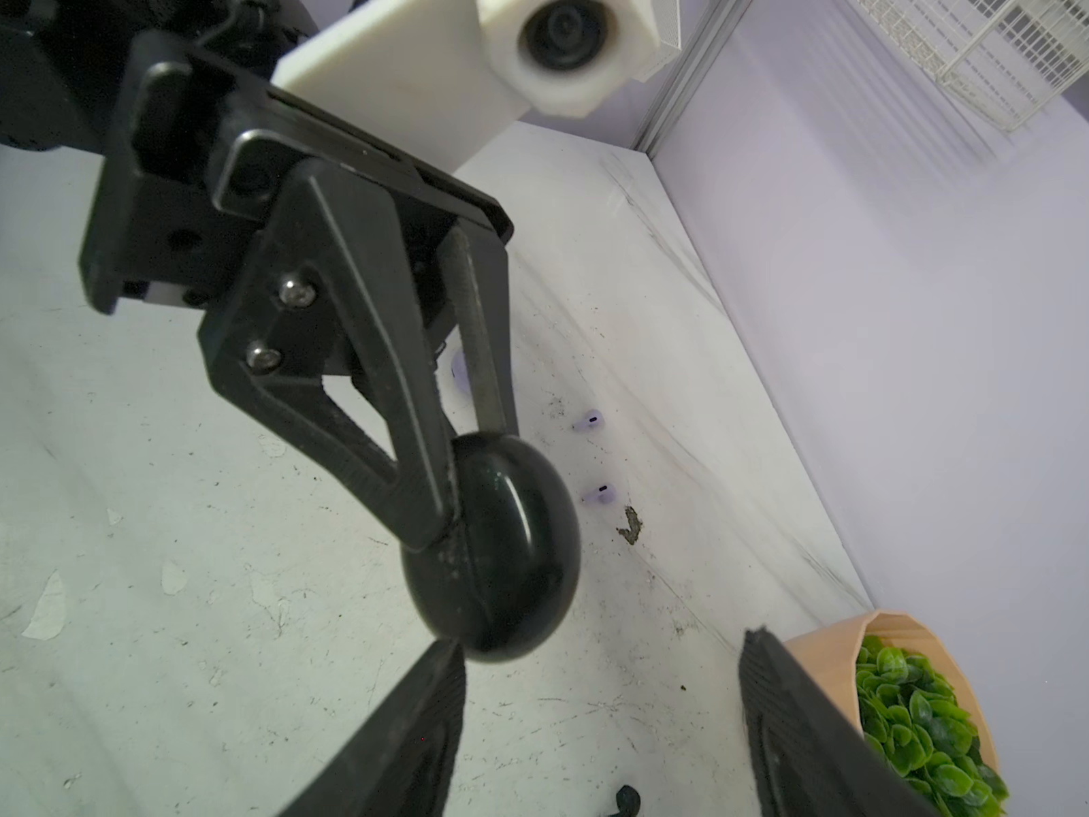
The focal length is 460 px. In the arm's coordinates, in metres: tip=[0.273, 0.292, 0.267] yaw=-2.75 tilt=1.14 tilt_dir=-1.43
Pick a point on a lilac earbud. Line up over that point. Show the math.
Lilac earbud: at (604, 495)
Going straight down, the gripper lands at: (396, 712)
Error right in the image ≈ 0.138 m
Error up in the image ≈ 0.153 m
Image right, in the arm's axes = (cos(yaw), sin(yaw)) = (cos(-2.75), sin(-2.75)) = (-0.924, -0.382)
Image up, in the arm's axes = (-sin(yaw), cos(yaw)) = (0.382, -0.924)
Move = error right × image right + error up × image up = 0.138 × (-0.924, -0.382) + 0.153 × (0.382, -0.924) = (-0.069, -0.194) m
New position = tip + move = (0.273, 0.292) + (-0.069, -0.194) = (0.204, 0.098) m
Distance to move = √((-0.069)² + (-0.194)²) = 0.206 m
Lined up before moving (within 0.02 m)? 0.206 ≥ 0.02, so no
